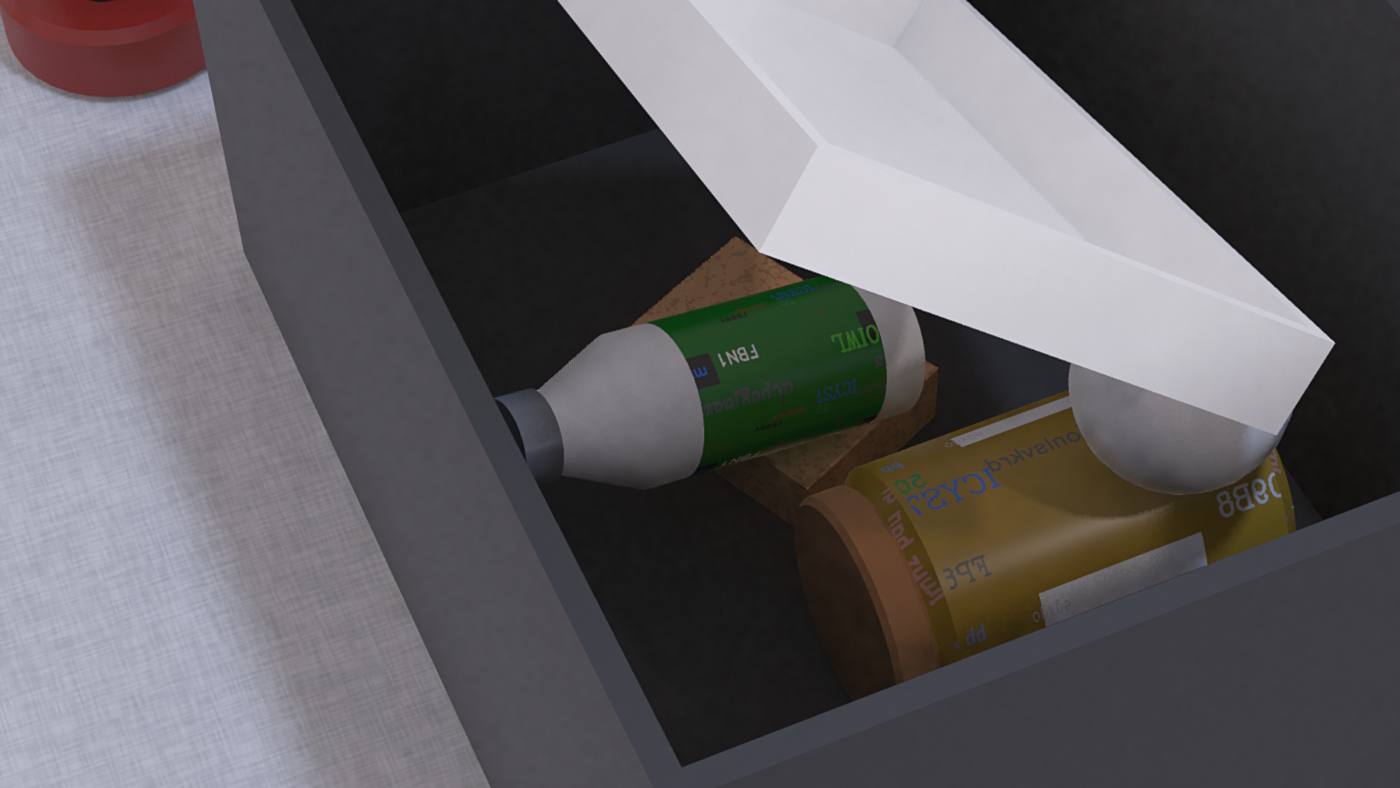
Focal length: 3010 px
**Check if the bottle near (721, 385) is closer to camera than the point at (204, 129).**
yes

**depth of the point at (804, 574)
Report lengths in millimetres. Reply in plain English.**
The point at (804, 574) has a depth from the camera of 964 mm.

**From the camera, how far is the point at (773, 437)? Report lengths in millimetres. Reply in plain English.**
Relative to the camera, the point at (773, 437) sits at a depth of 955 mm.

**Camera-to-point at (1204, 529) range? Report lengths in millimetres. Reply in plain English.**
Seen from the camera, the point at (1204, 529) lies at a depth of 922 mm.

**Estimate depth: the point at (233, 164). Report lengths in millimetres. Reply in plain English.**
From where the picture was taken, the point at (233, 164) is about 1040 mm away.

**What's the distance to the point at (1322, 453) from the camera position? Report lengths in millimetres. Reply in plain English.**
By my estimate, the point at (1322, 453) is 993 mm from the camera.

